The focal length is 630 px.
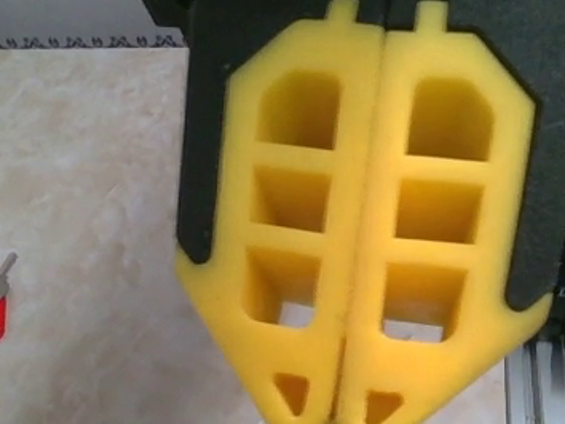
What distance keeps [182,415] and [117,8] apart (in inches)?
21.38

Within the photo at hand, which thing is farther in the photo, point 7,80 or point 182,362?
point 7,80

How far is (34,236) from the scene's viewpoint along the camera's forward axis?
515 millimetres

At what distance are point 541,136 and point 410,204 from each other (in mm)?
19

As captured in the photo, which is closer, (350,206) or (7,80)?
(350,206)

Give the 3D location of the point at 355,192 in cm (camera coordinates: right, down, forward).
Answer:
(1.0, -0.3, 8.4)

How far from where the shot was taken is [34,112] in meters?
0.646

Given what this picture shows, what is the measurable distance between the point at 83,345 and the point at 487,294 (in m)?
0.395

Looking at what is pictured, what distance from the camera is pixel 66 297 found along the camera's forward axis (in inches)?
18.28

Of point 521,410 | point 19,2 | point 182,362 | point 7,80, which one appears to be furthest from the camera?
point 19,2

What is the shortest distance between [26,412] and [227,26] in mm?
381

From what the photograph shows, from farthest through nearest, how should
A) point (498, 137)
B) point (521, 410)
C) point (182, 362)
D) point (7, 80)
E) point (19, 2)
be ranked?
point (19, 2) → point (7, 80) → point (182, 362) → point (521, 410) → point (498, 137)

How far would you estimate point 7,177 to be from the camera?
576 millimetres

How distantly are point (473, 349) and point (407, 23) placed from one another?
4.4cm

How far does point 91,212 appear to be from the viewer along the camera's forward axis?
528 mm

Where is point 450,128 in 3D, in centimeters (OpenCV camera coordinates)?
(2.3, -1.1, 8.8)

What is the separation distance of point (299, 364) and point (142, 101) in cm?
58.1

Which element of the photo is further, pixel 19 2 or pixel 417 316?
pixel 19 2

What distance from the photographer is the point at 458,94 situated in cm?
8.3

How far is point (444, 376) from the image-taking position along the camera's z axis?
0.083m

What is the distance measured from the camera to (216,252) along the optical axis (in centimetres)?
8.7

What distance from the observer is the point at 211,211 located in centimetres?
8.7

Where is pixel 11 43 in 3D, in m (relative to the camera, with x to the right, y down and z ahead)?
(-0.345, -0.213, 0.828)
